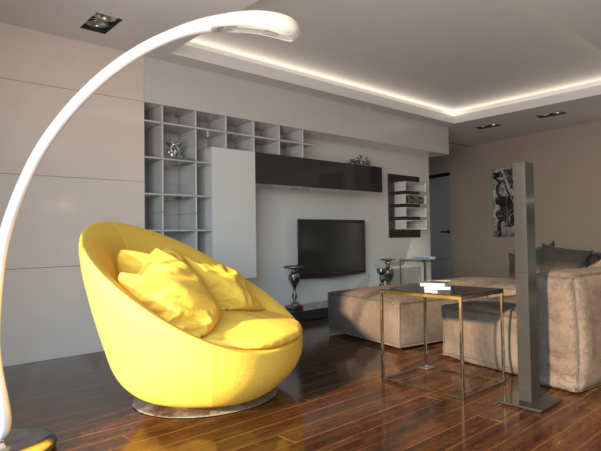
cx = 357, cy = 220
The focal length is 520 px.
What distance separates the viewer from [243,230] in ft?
16.9

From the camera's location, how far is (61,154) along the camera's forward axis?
402 cm

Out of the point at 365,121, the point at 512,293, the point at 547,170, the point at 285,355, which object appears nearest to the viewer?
the point at 285,355

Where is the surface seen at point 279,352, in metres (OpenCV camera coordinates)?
(-0.40, 0.67, 2.63)

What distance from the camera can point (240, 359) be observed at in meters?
2.37

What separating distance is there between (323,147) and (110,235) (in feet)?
12.5

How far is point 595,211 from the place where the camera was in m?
7.43

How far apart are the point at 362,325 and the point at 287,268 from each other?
1.56 m

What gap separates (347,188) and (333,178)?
247 millimetres

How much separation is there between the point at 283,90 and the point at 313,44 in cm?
89

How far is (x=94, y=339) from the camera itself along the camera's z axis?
163 inches

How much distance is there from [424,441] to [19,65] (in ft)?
12.7

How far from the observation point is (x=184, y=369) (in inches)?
88.8

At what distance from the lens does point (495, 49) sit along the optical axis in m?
5.01

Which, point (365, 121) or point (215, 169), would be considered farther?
point (365, 121)

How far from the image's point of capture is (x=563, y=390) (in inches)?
115

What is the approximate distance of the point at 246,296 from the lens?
10.7 feet

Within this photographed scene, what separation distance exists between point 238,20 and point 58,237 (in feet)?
9.43

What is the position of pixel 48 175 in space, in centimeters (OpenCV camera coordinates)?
(-236, -34, 395)

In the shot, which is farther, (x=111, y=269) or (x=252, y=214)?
(x=252, y=214)

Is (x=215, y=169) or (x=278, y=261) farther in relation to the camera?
(x=278, y=261)

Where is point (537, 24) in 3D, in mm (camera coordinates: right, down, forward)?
(1549, -1683, 4437)

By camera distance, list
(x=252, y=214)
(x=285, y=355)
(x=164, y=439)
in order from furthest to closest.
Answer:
(x=252, y=214), (x=285, y=355), (x=164, y=439)
